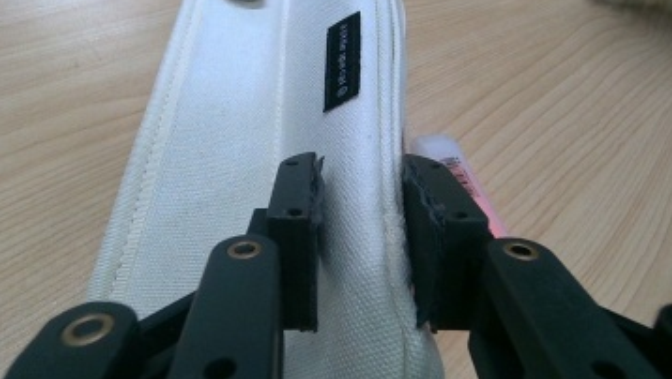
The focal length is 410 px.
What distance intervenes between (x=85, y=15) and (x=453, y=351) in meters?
0.24

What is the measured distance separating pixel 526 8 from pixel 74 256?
335 mm

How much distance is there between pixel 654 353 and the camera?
0.202 ft

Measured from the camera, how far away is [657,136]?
0.863 ft

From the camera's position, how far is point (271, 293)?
2.52 inches

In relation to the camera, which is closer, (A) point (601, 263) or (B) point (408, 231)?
(B) point (408, 231)

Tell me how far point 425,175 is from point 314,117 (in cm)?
7.0

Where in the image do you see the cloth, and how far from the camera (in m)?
(246, 111), 0.191 m

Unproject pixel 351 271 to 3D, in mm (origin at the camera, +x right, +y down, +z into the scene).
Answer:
(4, 19, 97)

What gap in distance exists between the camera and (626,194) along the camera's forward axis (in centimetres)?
22.9

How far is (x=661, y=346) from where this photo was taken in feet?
0.20

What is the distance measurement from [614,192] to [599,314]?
206 mm

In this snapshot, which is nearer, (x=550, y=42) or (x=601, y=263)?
(x=601, y=263)

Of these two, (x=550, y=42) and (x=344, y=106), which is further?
(x=550, y=42)

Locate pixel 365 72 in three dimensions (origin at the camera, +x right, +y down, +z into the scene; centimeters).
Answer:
(1.0, -3.9, 13.7)

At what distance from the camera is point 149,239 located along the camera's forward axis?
15.5 centimetres

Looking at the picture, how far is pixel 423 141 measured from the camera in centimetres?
20.1

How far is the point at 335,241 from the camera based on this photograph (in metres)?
0.10
